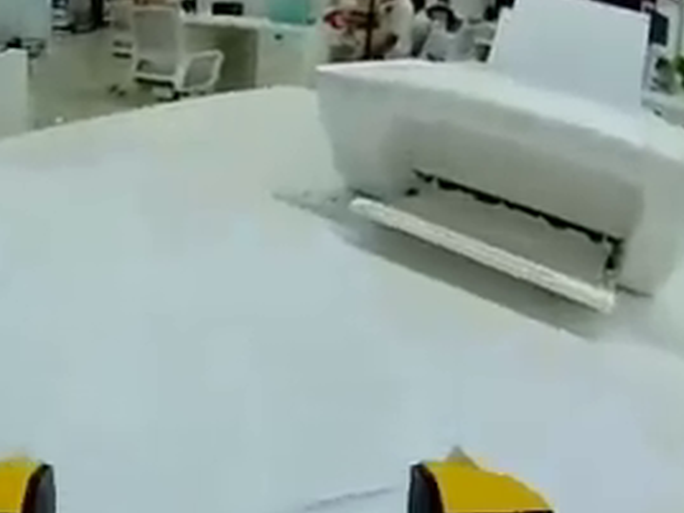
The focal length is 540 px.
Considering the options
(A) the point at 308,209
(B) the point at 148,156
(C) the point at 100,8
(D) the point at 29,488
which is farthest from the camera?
(C) the point at 100,8

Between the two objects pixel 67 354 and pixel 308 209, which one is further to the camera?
pixel 308 209

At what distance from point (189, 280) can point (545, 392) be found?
0.277 m

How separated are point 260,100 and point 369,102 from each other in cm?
60.3

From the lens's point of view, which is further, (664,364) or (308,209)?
(308,209)

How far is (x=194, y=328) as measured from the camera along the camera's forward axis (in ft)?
1.155

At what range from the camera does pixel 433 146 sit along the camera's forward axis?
1.789ft

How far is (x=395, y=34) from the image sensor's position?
4002 millimetres

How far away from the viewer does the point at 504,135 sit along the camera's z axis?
0.458 metres

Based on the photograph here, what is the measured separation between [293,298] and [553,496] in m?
0.236

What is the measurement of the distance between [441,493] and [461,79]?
528mm

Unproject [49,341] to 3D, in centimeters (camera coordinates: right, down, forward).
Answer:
(-18.8, 5.9, 31.0)

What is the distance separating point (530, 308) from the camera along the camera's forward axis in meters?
0.433

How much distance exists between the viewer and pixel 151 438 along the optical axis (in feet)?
0.845

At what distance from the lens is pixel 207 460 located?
252mm

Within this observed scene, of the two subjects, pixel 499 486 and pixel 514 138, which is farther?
pixel 514 138

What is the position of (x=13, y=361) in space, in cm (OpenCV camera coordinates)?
(-20.1, 7.0, 28.4)

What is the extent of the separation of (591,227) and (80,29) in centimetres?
530.1

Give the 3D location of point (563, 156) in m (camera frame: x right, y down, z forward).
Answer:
(0.197, -0.083, 0.437)

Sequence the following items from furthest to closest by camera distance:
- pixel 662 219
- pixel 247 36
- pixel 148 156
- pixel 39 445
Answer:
pixel 247 36 → pixel 148 156 → pixel 662 219 → pixel 39 445

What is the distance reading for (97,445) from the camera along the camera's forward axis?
24.5 centimetres

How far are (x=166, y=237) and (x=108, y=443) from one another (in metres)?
0.250

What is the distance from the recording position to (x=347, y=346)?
360mm
